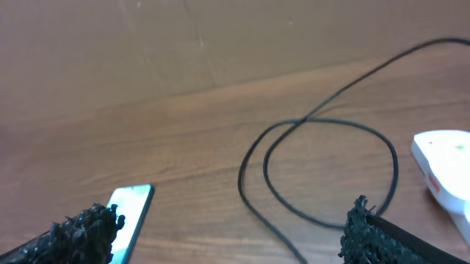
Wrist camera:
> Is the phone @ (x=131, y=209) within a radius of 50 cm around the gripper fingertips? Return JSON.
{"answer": true}
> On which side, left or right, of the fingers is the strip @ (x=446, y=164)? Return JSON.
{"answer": "right"}
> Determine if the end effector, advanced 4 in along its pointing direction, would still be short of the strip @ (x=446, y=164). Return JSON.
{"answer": true}
